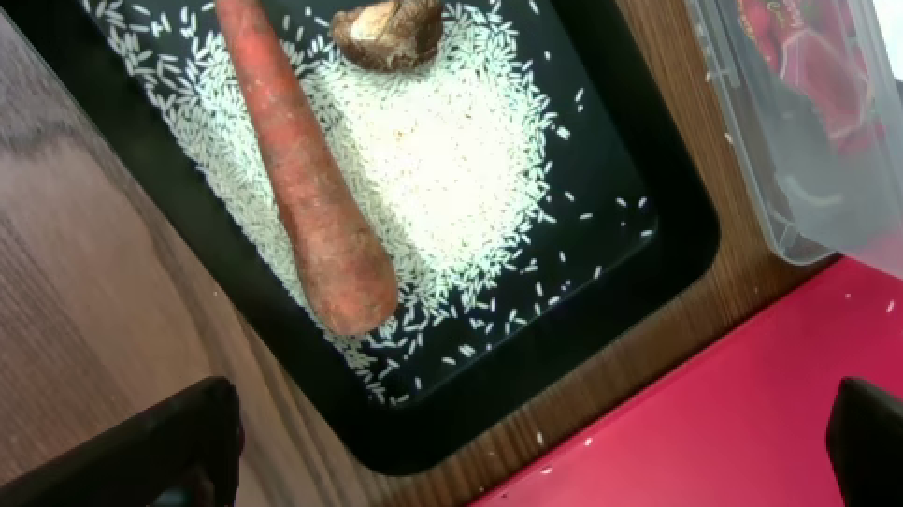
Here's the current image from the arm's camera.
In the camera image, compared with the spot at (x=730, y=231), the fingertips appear lower.
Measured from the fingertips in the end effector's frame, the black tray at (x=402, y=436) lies 60 mm left, 143 mm down and 123 mm forward.
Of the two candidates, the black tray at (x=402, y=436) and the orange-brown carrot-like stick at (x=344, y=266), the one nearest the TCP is the orange-brown carrot-like stick.
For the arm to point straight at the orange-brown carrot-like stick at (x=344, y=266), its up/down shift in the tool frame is 52 mm down.
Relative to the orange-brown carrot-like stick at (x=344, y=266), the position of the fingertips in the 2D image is lower.
